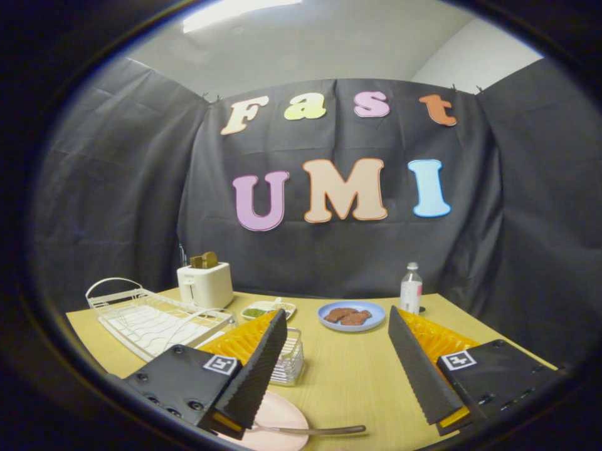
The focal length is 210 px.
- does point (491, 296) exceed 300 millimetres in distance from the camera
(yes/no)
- yes
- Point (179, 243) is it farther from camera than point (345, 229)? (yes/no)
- yes
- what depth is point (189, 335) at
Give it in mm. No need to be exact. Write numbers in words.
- three hundred ninety-eight millimetres
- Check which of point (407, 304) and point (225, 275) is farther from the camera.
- point (225, 275)
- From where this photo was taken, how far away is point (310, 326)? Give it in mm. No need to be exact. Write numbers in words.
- four hundred ninety millimetres
